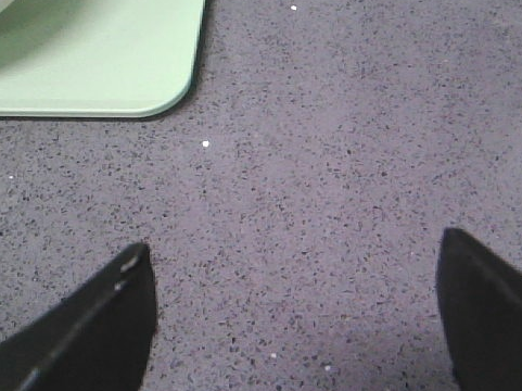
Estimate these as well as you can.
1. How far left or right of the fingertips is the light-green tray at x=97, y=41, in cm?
15.2 centimeters to the left
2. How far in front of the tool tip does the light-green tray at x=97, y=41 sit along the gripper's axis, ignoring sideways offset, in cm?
~30.6 centimeters
